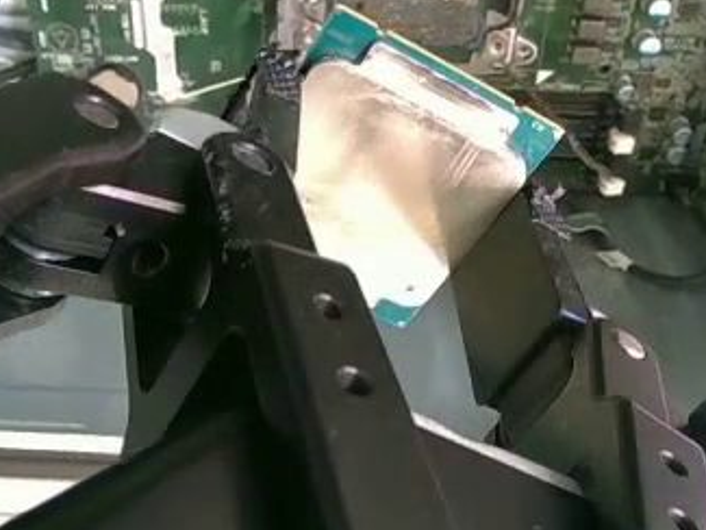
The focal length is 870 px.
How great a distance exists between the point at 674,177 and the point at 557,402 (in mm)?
277

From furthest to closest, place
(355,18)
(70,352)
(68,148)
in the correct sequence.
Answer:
1. (70,352)
2. (355,18)
3. (68,148)

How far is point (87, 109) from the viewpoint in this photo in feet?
0.332

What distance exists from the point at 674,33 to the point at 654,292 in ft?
0.321

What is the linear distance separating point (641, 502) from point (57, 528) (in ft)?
0.180

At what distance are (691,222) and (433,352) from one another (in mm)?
137

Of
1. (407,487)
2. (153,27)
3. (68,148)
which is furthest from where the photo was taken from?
(153,27)

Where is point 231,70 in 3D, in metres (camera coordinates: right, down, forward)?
(-0.048, -0.076, 0.334)

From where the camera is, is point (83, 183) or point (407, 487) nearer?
point (407, 487)

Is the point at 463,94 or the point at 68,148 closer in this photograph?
the point at 68,148

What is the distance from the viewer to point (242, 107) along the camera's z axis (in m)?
0.137

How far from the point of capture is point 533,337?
128mm

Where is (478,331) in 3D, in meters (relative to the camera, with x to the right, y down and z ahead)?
(0.021, 0.011, 0.142)

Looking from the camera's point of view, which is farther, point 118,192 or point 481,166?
point 481,166

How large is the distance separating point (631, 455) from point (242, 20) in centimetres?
26.5

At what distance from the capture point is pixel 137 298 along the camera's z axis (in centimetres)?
10.8

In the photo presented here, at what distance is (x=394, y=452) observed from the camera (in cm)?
7.4

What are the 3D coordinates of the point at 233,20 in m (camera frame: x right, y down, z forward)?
(-0.045, -0.093, 0.322)

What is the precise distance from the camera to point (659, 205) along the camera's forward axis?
0.364 metres

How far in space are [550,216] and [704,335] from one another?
18.6 centimetres

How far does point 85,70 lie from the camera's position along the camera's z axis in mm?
335

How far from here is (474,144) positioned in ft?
0.469

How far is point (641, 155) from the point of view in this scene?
0.357 m
